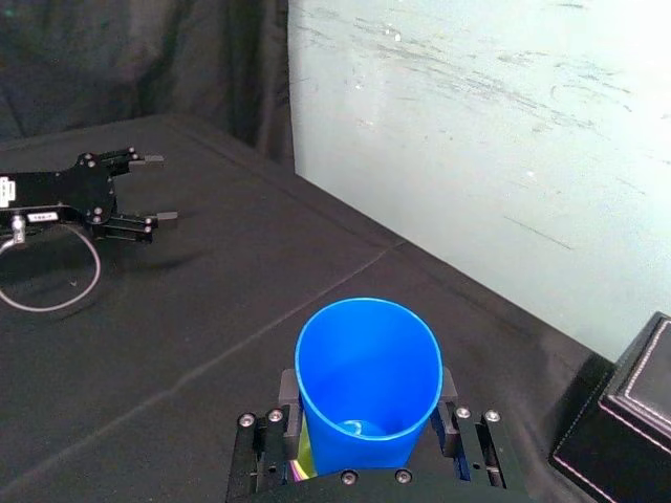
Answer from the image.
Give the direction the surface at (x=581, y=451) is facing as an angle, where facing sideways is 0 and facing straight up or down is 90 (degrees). 0
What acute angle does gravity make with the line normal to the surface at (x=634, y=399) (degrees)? 1
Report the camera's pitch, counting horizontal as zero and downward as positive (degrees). 37
